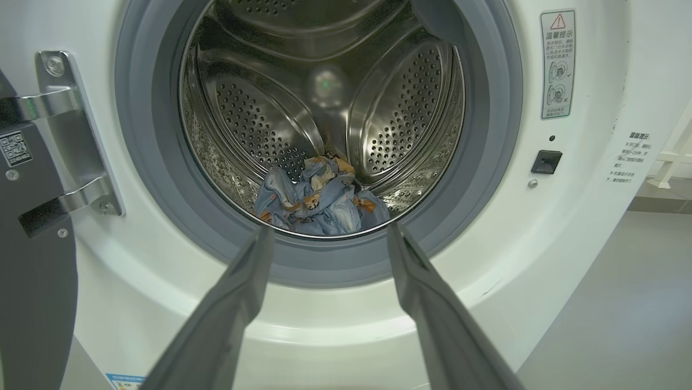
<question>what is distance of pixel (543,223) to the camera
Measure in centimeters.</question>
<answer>28.9 centimeters or so.</answer>
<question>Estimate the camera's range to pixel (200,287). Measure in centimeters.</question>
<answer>Its depth is about 30.7 centimeters.</answer>
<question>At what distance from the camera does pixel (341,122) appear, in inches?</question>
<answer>It's about 22.5 inches away.</answer>
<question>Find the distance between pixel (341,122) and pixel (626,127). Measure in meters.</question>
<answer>About 0.428 meters, straight-line.</answer>
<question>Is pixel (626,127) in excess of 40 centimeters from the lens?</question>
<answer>No</answer>
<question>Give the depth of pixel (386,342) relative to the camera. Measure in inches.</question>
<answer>Estimated at 13.8 inches.</answer>
